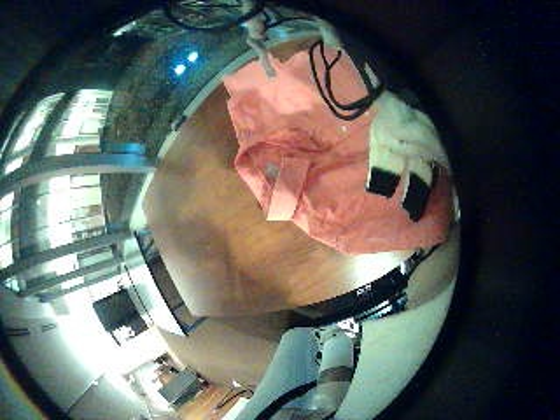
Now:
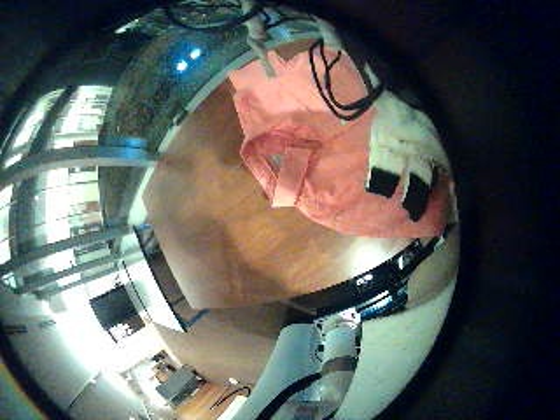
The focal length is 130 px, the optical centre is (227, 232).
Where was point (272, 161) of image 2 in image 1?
[267, 173]
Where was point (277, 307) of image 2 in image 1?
[279, 310]
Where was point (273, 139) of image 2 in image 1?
[269, 148]
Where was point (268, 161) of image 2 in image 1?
[264, 172]
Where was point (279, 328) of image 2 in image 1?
[281, 331]
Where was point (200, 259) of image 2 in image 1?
[199, 267]
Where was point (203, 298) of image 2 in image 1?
[203, 304]
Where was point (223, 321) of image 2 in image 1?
[225, 324]
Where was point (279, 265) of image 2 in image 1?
[279, 274]
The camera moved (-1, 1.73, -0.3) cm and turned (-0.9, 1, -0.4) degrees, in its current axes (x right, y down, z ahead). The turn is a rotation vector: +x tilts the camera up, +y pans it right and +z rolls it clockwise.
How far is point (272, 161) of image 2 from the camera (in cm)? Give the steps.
Match in image 1: (267, 173)
Lens distortion: too large to triangulate
Depth ≈ 23.7 cm
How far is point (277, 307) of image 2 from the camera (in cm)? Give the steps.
Match in image 1: (279, 310)
Lens distortion: too large to triangulate
Depth ≈ 111.3 cm
